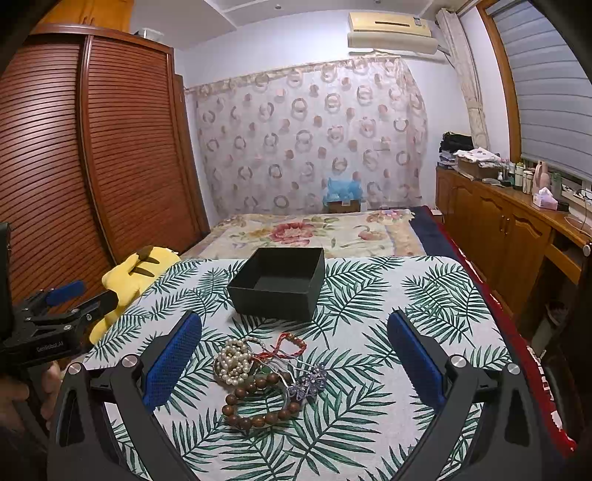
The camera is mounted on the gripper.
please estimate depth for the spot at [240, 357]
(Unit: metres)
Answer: 0.25m
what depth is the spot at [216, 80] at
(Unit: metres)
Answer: 1.79m
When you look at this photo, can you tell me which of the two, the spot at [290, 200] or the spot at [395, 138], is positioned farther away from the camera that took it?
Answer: the spot at [290, 200]
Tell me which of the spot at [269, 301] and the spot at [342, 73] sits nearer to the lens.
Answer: the spot at [269, 301]
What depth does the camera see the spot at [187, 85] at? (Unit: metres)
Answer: 1.83m
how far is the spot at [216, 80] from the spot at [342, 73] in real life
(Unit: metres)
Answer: 1.28m
